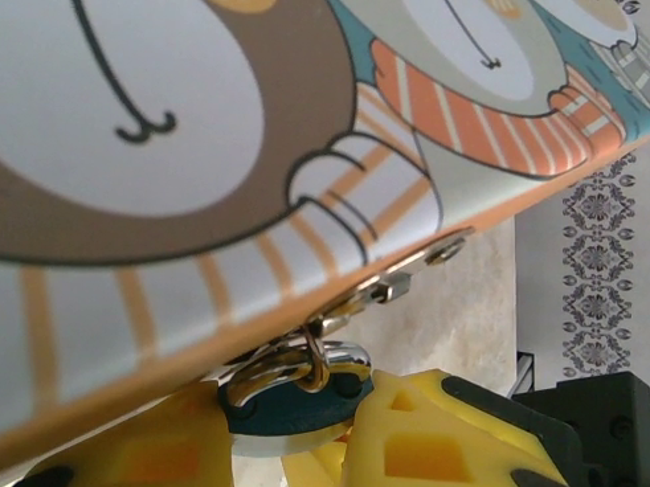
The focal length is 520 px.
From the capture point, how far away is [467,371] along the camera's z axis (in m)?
0.49

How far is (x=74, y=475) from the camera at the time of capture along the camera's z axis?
6.1cm

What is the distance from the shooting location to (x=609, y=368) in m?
0.64

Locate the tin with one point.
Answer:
(135, 234)

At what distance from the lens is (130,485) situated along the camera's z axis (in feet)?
0.20

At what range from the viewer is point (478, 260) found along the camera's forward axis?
0.50 m

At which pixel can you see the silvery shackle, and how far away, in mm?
[295,365], 82 mm

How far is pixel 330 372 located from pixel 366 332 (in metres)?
0.25

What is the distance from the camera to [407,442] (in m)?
0.07

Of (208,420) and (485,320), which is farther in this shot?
(485,320)

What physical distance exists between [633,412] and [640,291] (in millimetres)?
524

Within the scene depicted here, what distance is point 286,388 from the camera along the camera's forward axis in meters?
0.09

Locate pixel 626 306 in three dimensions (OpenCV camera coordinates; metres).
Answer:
(0.340, 0.071, 0.615)

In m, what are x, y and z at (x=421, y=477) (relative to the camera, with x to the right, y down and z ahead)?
(0.013, 0.033, 0.075)

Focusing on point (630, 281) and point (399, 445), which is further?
point (630, 281)

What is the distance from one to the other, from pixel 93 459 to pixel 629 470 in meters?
0.14

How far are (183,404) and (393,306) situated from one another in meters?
0.29

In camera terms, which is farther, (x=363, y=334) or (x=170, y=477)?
(x=363, y=334)

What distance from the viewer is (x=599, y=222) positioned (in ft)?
2.00

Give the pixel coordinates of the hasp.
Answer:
(399,289)
